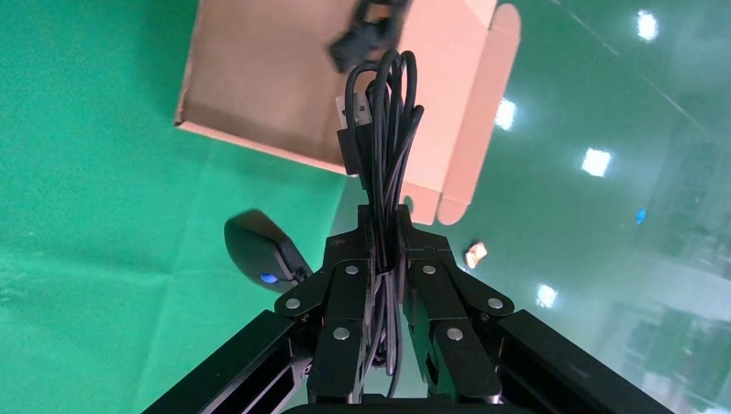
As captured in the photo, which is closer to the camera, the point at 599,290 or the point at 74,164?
the point at 74,164

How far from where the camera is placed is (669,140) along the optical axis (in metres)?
0.84

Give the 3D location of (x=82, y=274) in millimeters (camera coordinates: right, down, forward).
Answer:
(-248, 59, 342)

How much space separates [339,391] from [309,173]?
37.8cm

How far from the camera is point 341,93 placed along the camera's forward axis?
438mm

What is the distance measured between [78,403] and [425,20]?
532 millimetres

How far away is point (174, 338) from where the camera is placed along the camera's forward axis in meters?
0.39

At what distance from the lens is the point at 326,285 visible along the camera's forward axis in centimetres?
10.9

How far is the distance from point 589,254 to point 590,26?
40.5 cm

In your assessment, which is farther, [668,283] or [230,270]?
[668,283]

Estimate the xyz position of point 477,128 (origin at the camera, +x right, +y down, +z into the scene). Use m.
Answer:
(0.153, -0.106, 0.551)

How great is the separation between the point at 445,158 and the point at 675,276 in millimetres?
853

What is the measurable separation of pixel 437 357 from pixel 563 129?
2.165 ft

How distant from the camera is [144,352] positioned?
38.1 centimetres

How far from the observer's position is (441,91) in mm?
505

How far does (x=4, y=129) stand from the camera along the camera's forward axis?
299mm

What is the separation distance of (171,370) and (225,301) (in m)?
0.09

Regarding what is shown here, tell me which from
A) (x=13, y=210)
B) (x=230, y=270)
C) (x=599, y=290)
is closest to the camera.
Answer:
(x=13, y=210)

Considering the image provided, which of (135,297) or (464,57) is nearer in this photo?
(135,297)

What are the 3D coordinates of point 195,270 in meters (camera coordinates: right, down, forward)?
(-0.169, 0.063, 0.393)

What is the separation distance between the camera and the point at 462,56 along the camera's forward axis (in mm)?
510

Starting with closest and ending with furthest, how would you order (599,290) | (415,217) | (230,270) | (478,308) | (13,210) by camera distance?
1. (478,308)
2. (13,210)
3. (230,270)
4. (415,217)
5. (599,290)

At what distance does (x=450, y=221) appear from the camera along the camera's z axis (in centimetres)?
56.0
